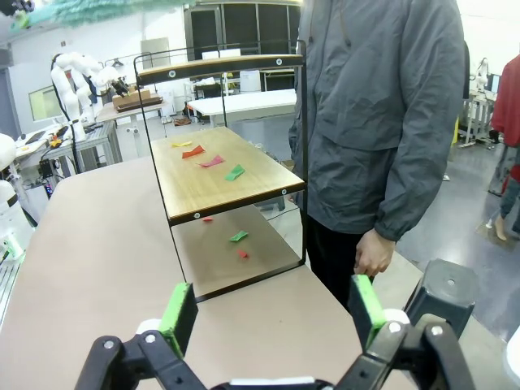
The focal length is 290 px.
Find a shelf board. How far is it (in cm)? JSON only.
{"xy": [193, 190], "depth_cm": 43.4}
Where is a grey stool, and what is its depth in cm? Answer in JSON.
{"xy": [444, 294], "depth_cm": 90.3}
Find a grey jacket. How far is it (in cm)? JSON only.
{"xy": [385, 58], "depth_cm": 42.0}
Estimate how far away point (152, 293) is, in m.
0.466
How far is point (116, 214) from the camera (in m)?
0.703
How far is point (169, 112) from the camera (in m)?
5.955
